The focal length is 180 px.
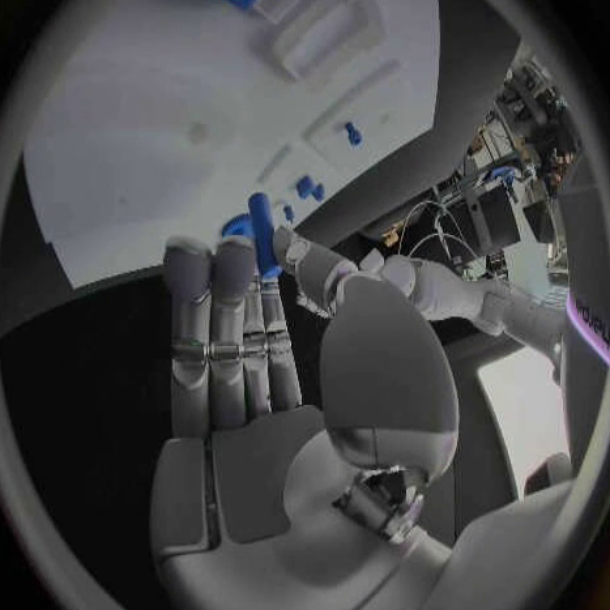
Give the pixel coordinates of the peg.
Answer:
[263, 229]

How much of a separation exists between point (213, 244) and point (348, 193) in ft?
0.89

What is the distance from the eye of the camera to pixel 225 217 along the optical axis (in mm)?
213

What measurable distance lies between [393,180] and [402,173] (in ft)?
0.10

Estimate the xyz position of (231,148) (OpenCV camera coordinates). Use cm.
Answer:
(-6.3, -11.0, 12.3)

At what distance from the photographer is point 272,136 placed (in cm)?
13.3

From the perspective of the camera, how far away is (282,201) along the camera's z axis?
248 mm

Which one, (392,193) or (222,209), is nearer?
(222,209)

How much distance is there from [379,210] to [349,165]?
37.5cm

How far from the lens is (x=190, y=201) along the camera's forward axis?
0.15 m

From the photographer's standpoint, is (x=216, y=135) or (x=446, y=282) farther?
(x=446, y=282)

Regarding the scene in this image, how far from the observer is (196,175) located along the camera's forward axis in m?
0.13

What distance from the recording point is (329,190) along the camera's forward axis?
280 millimetres

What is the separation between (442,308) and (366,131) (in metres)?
0.35

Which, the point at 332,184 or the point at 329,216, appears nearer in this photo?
the point at 332,184

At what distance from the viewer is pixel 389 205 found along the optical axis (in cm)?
52.7

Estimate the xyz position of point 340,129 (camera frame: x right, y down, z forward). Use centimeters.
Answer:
(3.8, -14.9, 15.0)

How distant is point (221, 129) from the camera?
101mm
